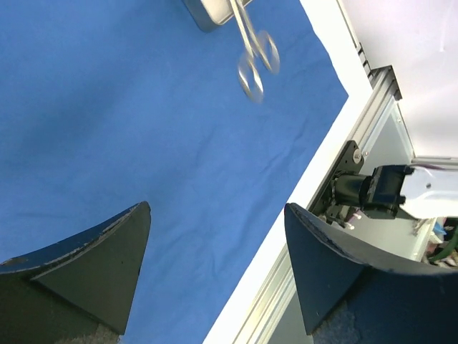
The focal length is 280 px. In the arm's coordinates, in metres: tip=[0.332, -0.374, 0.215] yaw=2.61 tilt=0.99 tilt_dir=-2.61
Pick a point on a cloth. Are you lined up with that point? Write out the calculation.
Cloth: pixel (126, 107)
Going straight down, the gripper lands at: (120, 180)
Offset right in the picture ≈ 0.006 m
Offset up in the picture ≈ 0.078 m
Picture right, in the arm's axes = (cos(yaw), sin(yaw)) = (cos(2.61), sin(2.61)) = (-0.862, 0.507)
Picture up, in the arm's axes = (-sin(yaw), cos(yaw)) = (-0.507, -0.862)
Move = offset right × picture right + offset up × picture up = 0.006 × (-0.862, 0.507) + 0.078 × (-0.507, -0.862) = (-0.045, -0.064) m
New position = tip + move = (0.332, -0.374) + (-0.045, -0.064) = (0.287, -0.438) m
Length of the move = √((-0.045)² + (-0.064)²) = 0.078 m
Lined up (within 0.02 m)? 0.078 ≥ 0.02, so no
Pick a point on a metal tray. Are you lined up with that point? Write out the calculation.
Metal tray: pixel (210, 13)
Going straight down, the gripper lands at: (120, 180)
Offset right in the picture ≈ 0.106 m
Offset up in the picture ≈ 0.200 m
Picture right, in the arm's axes = (cos(yaw), sin(yaw)) = (cos(2.61), sin(2.61)) = (-0.862, 0.507)
Picture up, in the arm's axes = (-sin(yaw), cos(yaw)) = (-0.507, -0.862)
Move = offset right × picture right + offset up × picture up = 0.106 × (-0.862, 0.507) + 0.200 × (-0.507, -0.862) = (-0.193, -0.119) m
New position = tip + move = (0.332, -0.374) + (-0.193, -0.119) = (0.139, -0.493) m
Length of the move = √((-0.193)² + (-0.119)²) = 0.227 m
Lined up (within 0.02 m)? 0.227 ≥ 0.02, so no
